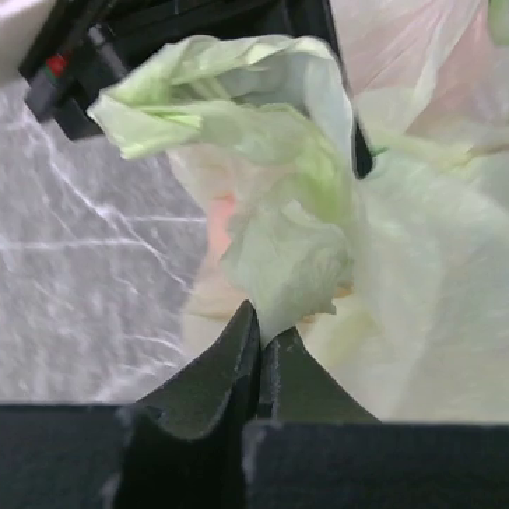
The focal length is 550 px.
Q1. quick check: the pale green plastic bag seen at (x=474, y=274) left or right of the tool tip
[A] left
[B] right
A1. [B]

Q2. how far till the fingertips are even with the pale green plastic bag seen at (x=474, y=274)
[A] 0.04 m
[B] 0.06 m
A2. [B]

